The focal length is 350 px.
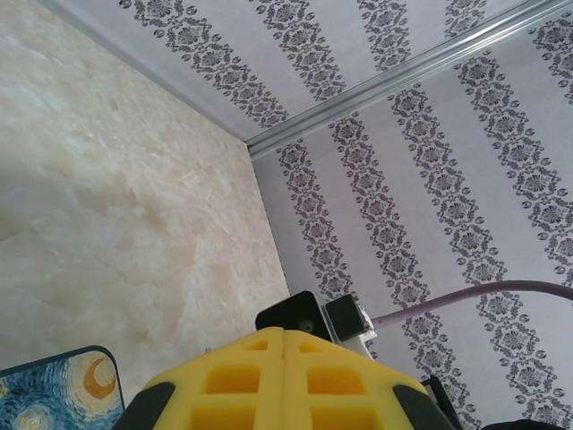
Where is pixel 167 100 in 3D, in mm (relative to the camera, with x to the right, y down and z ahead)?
(-167, -173, 519)

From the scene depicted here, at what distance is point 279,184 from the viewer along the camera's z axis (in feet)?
2.639

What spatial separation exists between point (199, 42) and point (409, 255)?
1.707 ft

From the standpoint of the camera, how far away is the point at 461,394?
608mm

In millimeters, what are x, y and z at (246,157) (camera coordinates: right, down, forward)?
(-70, -126, 733)

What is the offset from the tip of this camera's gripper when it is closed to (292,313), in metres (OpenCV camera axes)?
(0.006, 0.022, 0.114)

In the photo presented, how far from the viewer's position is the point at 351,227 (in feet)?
2.392

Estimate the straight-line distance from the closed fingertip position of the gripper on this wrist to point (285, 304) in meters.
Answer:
0.120

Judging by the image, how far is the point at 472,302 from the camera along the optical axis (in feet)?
2.041

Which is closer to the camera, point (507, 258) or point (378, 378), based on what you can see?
point (378, 378)

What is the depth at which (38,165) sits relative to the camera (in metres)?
0.286

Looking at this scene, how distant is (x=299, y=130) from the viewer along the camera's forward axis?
2.588 feet

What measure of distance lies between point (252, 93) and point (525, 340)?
645 mm

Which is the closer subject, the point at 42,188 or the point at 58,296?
the point at 58,296

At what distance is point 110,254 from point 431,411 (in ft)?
1.049

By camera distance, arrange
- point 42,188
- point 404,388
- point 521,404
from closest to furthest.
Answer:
1. point 404,388
2. point 42,188
3. point 521,404

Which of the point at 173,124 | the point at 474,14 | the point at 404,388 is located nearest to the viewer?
the point at 404,388

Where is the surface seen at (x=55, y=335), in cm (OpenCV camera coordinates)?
(-16.1, 8.4, 24.9)

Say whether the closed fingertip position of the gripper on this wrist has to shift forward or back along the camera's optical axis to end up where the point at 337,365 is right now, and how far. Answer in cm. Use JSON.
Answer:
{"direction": "back", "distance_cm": 2.2}

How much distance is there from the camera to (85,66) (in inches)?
15.03

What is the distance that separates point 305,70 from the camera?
646 millimetres

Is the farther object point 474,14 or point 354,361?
point 474,14

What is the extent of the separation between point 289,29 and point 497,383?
676mm

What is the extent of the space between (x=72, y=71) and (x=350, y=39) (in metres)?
0.442

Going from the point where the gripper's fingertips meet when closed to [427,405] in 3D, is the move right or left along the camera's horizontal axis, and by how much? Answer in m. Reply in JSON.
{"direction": "right", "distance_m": 0.024}

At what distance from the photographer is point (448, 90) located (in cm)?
68.9

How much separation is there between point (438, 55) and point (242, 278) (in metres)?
0.573
